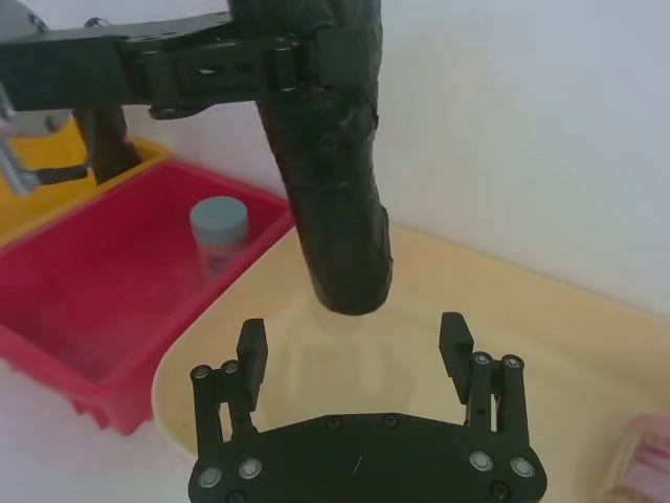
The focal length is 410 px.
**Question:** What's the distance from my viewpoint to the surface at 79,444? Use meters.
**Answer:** 0.290 meters.

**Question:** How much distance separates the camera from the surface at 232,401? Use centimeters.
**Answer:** 13.7 centimeters.

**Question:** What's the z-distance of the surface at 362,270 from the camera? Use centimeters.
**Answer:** 20.6 centimeters.

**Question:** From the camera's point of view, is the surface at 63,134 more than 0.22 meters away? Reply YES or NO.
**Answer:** YES.

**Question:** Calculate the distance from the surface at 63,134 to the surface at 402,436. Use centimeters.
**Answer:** 57.2 centimeters.

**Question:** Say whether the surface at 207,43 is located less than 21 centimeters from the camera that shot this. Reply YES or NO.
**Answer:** YES.

